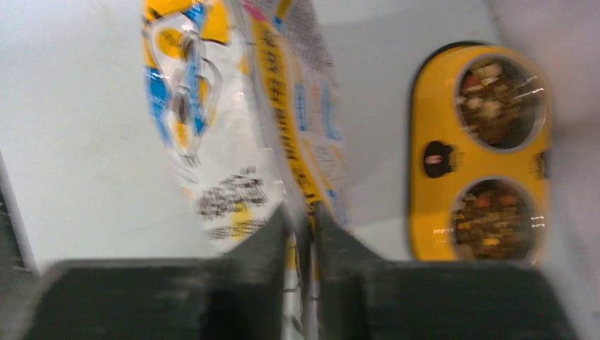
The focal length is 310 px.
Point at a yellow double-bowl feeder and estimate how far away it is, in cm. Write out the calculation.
Position in the image: (480, 120)
Opposite edges: (410, 151), (546, 154)
Span in pixels = √((546 − 410)² + (154 − 151)²) = 136 px
True span ≈ 18.4 cm
Distance from the camera = focal length × true span ÷ span in pixels = 310 × 18.4 ÷ 136 = 41.9 cm
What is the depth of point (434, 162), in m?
0.405
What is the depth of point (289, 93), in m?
0.191
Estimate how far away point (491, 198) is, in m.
0.416
